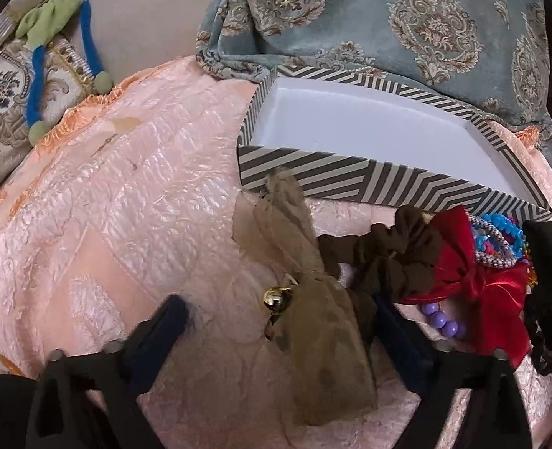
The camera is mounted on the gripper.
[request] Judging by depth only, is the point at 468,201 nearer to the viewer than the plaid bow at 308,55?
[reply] not visible
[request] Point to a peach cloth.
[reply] 106,203
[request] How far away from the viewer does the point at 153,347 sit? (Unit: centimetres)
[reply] 7.0
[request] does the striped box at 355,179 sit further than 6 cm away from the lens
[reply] yes
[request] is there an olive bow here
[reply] yes
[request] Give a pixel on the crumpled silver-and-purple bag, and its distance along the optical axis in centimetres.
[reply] not visible
